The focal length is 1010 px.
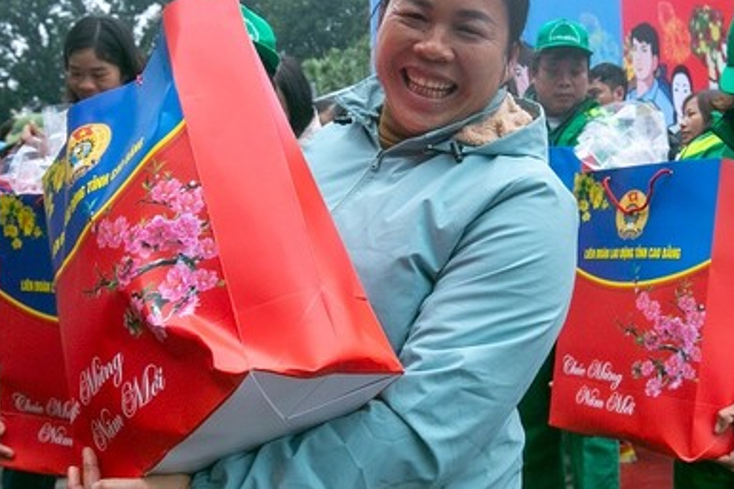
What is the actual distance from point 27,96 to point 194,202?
4125cm

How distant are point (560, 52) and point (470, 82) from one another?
8.63ft

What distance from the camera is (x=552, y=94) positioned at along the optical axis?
4.05 meters

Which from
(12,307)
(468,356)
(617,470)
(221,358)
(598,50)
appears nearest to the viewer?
(221,358)

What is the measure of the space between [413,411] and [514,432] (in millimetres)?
369

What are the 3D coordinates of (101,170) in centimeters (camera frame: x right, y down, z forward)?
(-34, -10, 127)

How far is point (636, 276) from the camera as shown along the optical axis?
230cm

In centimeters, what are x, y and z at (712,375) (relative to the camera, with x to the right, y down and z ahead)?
(69, 26, 213)

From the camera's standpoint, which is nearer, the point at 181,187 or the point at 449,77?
the point at 181,187

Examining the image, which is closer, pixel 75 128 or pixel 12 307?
pixel 75 128

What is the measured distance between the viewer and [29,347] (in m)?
2.10

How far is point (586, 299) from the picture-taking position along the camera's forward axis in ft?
7.95

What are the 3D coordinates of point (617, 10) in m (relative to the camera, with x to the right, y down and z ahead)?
(2.28, -2.16, 9.63)

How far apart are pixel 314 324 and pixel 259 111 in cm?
30

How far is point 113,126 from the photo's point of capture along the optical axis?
132 cm

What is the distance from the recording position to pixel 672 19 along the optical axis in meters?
10.1

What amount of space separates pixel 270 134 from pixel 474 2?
42 centimetres

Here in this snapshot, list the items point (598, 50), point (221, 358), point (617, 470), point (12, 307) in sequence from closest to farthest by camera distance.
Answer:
point (221, 358) < point (12, 307) < point (617, 470) < point (598, 50)

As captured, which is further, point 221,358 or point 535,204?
point 535,204

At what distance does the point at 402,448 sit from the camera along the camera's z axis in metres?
1.24

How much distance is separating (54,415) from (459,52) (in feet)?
3.89

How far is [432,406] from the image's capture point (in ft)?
4.15

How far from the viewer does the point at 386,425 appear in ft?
4.08
